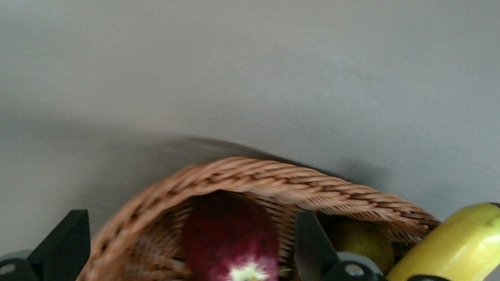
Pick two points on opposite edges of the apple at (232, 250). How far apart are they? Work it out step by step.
Real size ≈ 6.7 cm
Edges: (188, 268), (277, 232)
Apparent size = √((277 − 188)² + (268 − 232)²) = 96 px
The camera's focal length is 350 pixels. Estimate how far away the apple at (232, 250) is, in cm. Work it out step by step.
Distance from the camera = focal length × real size ÷ apparent size = 350 × 6.7 ÷ 96 = 24.4 cm
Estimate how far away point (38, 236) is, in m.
0.280
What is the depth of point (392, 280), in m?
0.239
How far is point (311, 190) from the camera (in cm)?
24.3
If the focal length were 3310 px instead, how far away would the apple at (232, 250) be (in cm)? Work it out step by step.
Distance from the camera = focal length × real size ÷ apparent size = 3310 × 6.7 ÷ 96 = 231.0 cm
